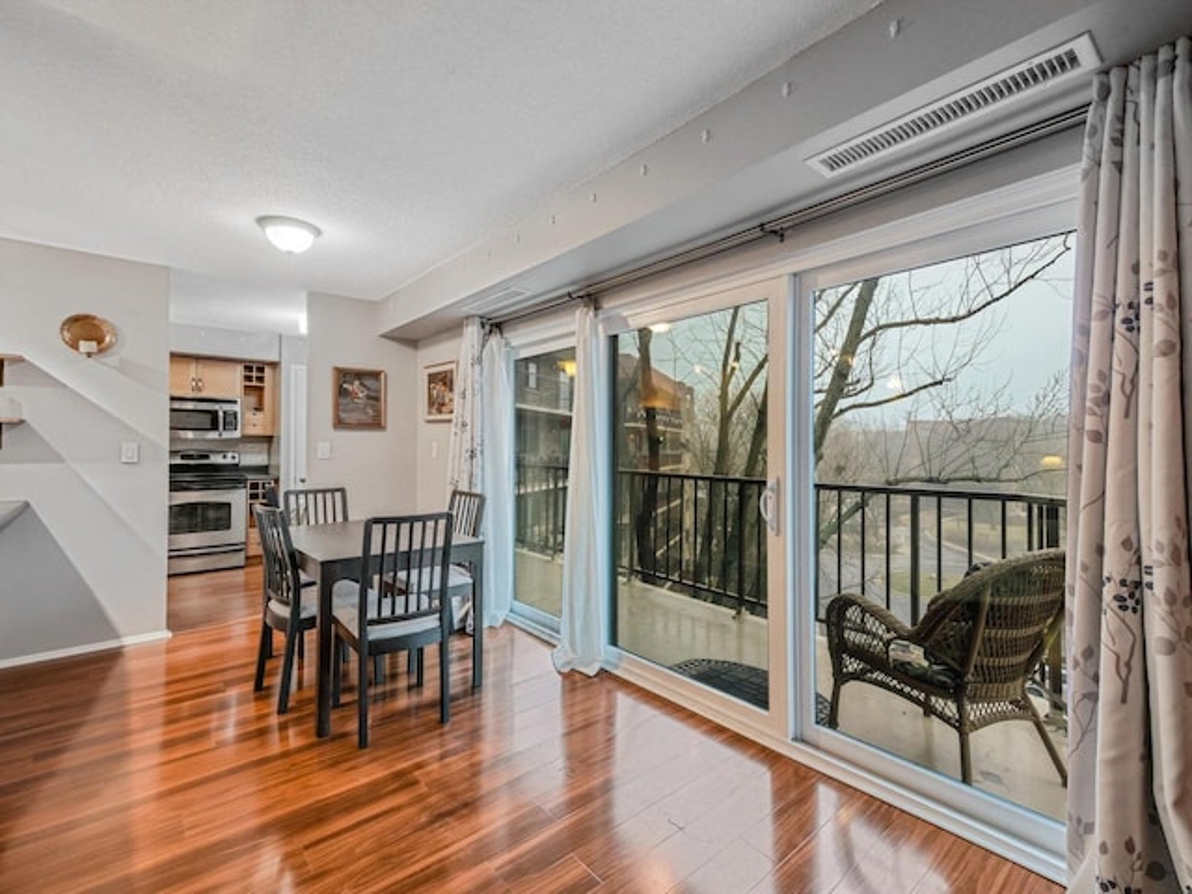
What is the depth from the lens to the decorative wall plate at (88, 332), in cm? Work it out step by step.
Edge pixels: (59, 335), (117, 335)
Actual span across the view ≈ 35.7 cm
Span in the image = 117 - 59 = 58 px
Focal length ≈ 570 px
Depth = focal length × actual span / span in the image = 570 × 35.7 / 58 = 350.8 cm
